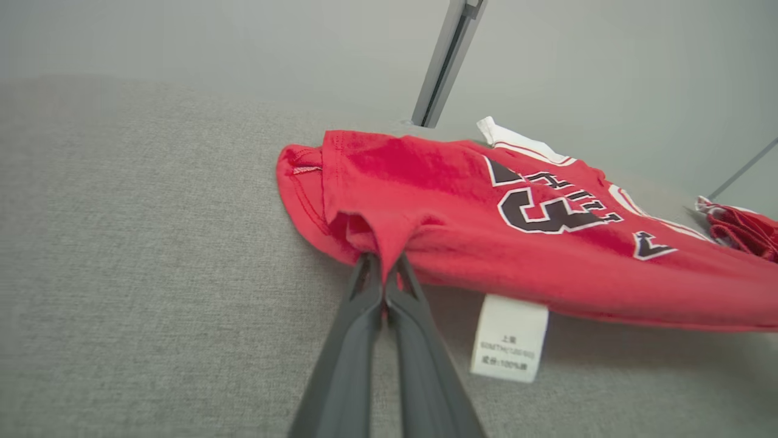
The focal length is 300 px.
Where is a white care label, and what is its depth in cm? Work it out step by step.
Location: (510, 337)
Edges: (501, 379), (517, 301)
Size in the image = √((517 - 501)² + (379 - 301)²) = 80 px
Physical size ≈ 3.1 cm
Depth = focal length · physical size / size in the image = 300 · 3.1 / 80 = 11.6 cm
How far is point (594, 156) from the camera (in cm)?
82.4
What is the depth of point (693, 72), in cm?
67.2
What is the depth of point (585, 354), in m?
0.196
